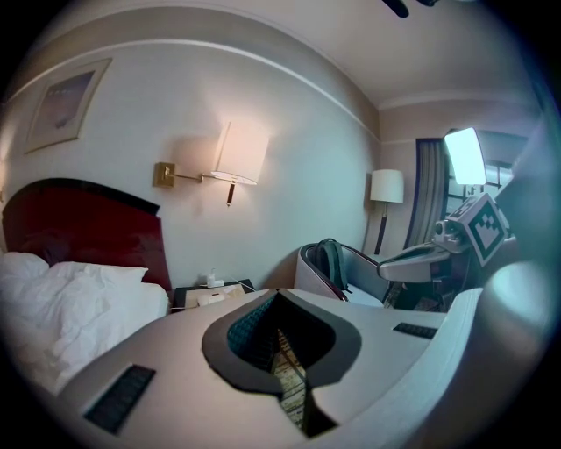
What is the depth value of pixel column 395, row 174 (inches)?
47.1 in or so.

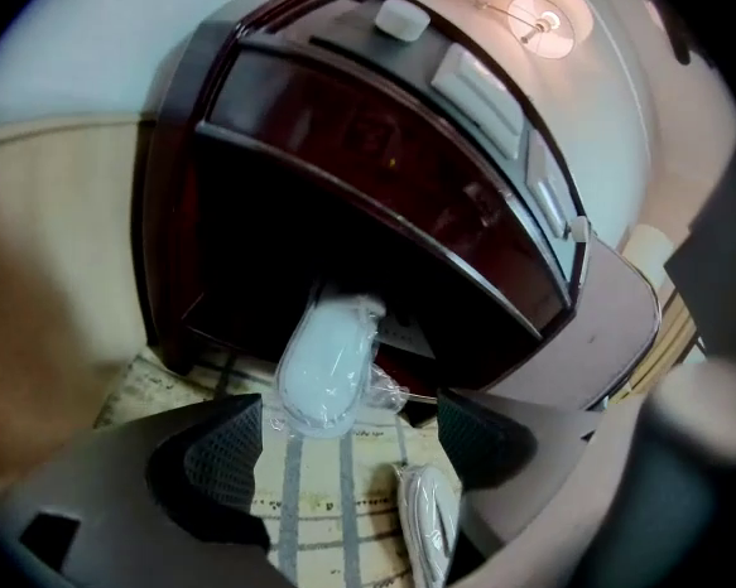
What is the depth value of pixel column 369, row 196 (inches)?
4.5 in or so.

